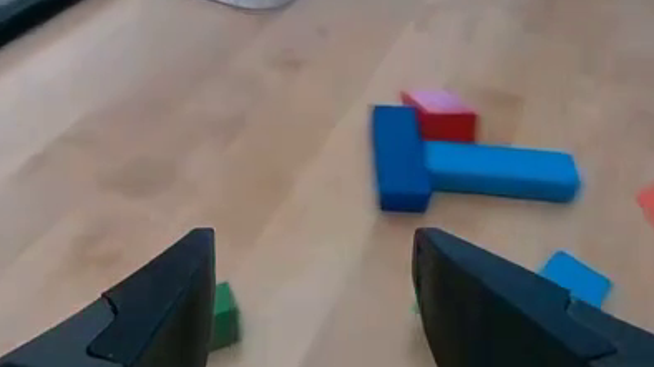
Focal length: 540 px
Moving the blue block at (512, 171) the least distance sideways to touch a side border, which border, right or left, would it touch?
(A) left
(B) right
(B)
In Hebrew reading order, which of the blue block at (512, 171) or the green block at (228, 313) would be read last?
(A) the green block
(B) the blue block
(A)
